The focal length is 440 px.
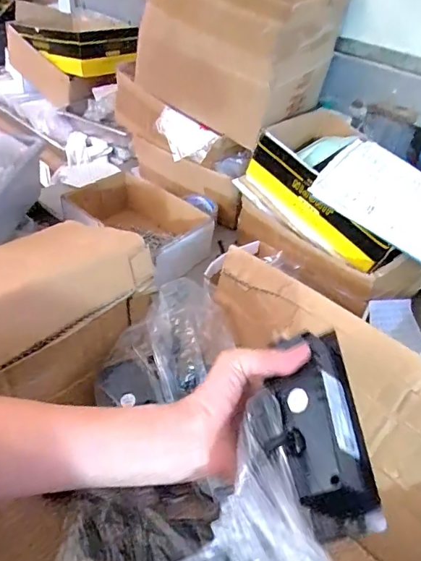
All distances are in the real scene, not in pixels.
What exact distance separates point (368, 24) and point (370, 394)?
2.559 ft

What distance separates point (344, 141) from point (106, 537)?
0.751 meters

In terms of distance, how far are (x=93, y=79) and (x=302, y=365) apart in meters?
1.116

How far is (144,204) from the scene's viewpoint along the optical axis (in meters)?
0.942

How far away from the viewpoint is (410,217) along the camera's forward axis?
0.704 meters

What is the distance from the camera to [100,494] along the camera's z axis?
1.547 feet

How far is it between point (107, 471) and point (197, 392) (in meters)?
0.089

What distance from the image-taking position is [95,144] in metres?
1.176

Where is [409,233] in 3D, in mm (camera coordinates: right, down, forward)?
(309, -72, 684)

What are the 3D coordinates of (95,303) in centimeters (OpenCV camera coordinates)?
(-13.2, 2.7, 50.1)

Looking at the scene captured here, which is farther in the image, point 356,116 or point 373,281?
point 356,116

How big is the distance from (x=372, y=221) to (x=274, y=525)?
0.536 meters

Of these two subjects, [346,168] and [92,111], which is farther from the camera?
[92,111]

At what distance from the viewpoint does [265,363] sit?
0.359 meters

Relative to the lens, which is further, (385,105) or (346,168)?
(385,105)

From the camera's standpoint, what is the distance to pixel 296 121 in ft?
2.833

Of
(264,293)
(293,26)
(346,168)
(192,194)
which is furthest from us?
(192,194)

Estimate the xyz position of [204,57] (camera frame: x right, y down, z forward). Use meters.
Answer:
(-0.011, -0.400, 0.780)

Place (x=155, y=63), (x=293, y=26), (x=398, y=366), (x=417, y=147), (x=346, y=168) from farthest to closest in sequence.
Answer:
(x=417, y=147) → (x=155, y=63) → (x=346, y=168) → (x=293, y=26) → (x=398, y=366)

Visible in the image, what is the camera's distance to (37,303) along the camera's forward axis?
450mm

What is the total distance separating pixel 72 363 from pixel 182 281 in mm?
178

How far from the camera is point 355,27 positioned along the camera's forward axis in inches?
36.06

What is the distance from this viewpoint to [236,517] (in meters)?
0.265
